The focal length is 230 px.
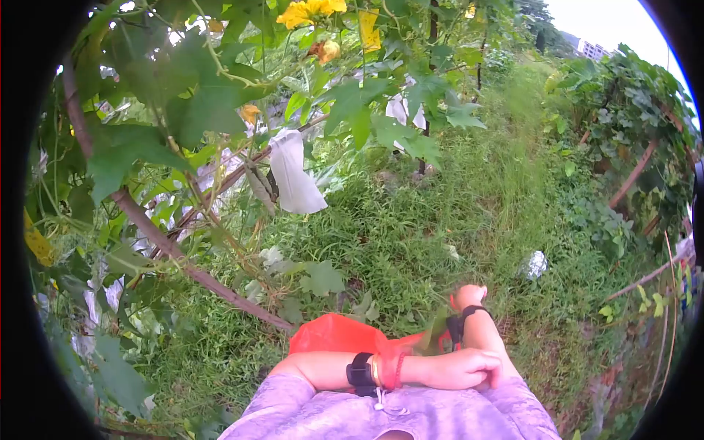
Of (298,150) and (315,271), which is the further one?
(315,271)

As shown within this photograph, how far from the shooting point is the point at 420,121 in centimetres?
104.9

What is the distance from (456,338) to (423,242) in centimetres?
96.8

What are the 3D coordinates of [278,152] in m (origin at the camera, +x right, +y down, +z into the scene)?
(-0.237, -0.166, 0.555)

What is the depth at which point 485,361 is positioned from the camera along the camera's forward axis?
0.216 m

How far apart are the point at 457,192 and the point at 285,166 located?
145.9 centimetres

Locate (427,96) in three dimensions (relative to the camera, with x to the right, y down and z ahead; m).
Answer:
(0.181, -0.362, 0.604)

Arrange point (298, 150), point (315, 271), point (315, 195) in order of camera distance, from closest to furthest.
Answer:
point (298, 150) < point (315, 195) < point (315, 271)

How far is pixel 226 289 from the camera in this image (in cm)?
52.0

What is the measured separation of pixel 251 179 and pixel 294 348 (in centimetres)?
41.2

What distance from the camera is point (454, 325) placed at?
45.1 cm

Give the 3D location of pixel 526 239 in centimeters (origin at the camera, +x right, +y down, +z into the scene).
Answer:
(122.1, 19.0, 141.8)

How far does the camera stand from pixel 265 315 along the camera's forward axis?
0.690 m

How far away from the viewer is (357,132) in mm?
587

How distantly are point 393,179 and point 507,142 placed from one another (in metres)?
1.759

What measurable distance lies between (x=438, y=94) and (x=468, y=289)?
0.588 metres

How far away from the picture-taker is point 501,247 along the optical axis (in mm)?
1401

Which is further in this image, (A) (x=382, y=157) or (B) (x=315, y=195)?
(A) (x=382, y=157)

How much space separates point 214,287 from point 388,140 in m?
0.650

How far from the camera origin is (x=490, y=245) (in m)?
1.535

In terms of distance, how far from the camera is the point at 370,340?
299 millimetres

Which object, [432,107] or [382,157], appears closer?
[432,107]

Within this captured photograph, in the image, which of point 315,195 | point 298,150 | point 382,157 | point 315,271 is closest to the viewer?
point 298,150
